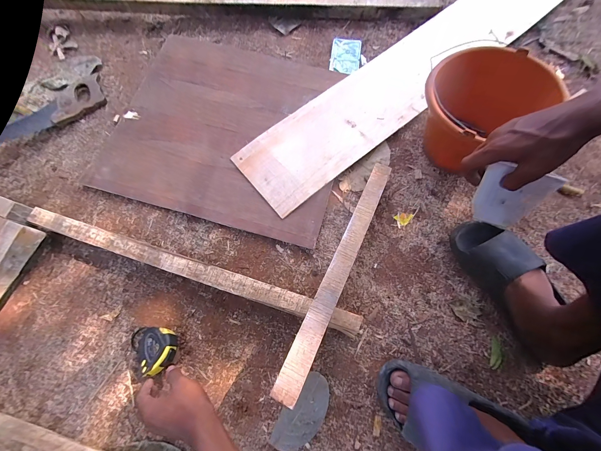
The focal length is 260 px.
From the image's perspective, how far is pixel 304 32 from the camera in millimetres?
790

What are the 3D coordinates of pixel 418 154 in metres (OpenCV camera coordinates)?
(0.296, -0.176, 0.648)

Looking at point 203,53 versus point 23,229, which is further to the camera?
point 203,53

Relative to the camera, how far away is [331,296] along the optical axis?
1.433ft

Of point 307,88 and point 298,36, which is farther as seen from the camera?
point 298,36

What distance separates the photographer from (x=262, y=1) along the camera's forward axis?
2.566ft

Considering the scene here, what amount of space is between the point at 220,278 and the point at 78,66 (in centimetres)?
79.4

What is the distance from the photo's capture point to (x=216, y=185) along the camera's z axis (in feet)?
2.039

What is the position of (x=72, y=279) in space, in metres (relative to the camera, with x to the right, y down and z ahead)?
(-0.504, 0.120, 0.575)

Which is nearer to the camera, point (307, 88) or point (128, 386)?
point (128, 386)

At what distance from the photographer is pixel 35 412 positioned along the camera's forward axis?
1.605 ft

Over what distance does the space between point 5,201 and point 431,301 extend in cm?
91.6

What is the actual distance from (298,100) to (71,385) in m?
0.805

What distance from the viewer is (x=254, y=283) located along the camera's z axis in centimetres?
49.9

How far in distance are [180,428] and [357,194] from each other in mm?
535

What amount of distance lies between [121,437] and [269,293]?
37.2cm

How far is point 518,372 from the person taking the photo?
0.482 m

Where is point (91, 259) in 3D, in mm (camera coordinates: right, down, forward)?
(-475, 77, 589)

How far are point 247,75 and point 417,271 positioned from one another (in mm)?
665

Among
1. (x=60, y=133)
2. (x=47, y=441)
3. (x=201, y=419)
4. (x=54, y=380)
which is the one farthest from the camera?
(x=60, y=133)

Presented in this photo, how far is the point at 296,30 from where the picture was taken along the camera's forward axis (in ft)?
2.610

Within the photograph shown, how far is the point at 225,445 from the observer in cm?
33.5

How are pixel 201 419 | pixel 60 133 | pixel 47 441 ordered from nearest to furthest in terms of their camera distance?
1. pixel 201 419
2. pixel 47 441
3. pixel 60 133
